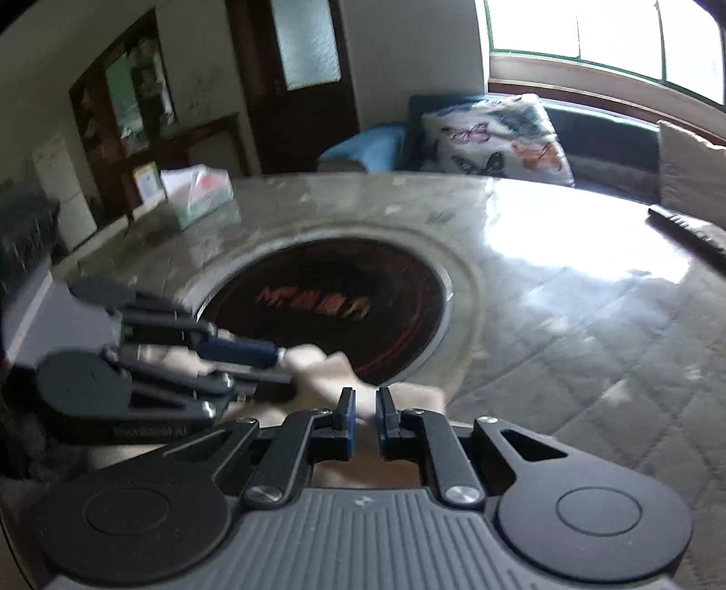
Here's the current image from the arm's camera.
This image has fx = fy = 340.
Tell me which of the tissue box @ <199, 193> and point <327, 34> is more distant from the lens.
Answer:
I'd go with point <327, 34>.
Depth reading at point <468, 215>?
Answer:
It's about 37.6 cm away.
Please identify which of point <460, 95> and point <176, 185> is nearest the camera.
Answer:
Point <176, 185> is nearer the lens.
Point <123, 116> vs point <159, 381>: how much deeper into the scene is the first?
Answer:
267.4 cm farther.
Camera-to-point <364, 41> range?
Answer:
144.6 cm or so.
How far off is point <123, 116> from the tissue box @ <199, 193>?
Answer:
approx 417.8 cm
